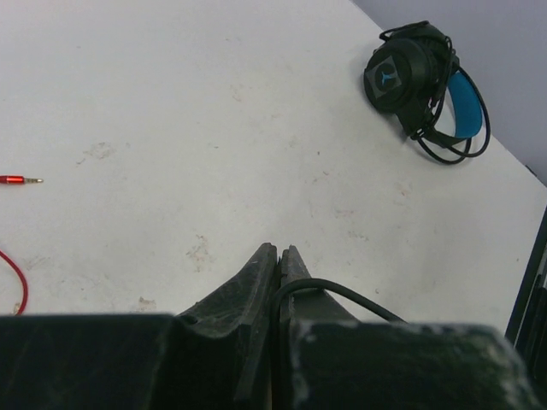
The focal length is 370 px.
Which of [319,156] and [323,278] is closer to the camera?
[323,278]

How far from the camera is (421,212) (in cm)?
49.5

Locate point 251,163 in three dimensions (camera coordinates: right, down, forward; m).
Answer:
(-0.025, -0.048, 0.433)

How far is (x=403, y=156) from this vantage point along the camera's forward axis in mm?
528

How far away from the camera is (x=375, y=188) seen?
1.588ft

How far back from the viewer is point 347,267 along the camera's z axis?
16.54 inches

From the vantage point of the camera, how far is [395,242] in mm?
459

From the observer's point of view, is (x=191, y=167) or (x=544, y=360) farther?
(x=544, y=360)

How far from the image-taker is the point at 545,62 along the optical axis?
567 millimetres

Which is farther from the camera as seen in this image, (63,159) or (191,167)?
(191,167)

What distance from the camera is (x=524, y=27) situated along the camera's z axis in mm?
558

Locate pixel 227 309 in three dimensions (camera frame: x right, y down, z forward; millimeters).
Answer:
(-10, 23, 82)

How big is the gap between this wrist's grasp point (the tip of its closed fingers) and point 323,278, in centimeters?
26.8

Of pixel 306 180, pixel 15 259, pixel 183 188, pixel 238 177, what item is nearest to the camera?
pixel 15 259

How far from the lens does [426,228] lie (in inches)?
19.17

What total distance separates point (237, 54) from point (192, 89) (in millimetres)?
93

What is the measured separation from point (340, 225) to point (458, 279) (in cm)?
18.0

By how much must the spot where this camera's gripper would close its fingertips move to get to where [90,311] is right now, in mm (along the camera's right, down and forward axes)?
(-156, 71, 167)

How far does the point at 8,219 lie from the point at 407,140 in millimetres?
492

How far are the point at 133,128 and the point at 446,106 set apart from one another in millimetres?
496

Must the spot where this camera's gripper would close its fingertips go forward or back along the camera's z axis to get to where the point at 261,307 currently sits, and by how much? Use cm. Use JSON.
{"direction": "back", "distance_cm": 6.0}

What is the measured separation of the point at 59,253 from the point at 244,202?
180mm

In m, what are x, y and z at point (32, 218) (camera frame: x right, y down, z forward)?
(-0.210, 0.012, 0.332)

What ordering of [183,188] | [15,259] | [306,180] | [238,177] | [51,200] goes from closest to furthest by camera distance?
[15,259]
[51,200]
[183,188]
[238,177]
[306,180]

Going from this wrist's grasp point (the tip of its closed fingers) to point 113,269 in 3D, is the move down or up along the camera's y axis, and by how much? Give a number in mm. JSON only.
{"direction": "down", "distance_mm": 39}

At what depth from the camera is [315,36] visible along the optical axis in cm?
56.9

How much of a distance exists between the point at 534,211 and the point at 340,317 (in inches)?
25.85
